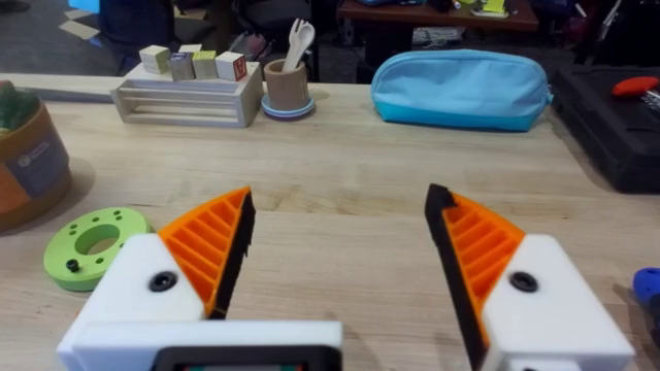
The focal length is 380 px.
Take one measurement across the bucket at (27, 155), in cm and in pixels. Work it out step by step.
Physical span ≈ 12.2 cm
Edge pixels: (36, 100), (36, 217)
Apparent span = 217 − 100 = 117 px
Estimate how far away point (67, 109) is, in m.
0.58
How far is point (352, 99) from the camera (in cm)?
59.7
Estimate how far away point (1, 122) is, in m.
0.36
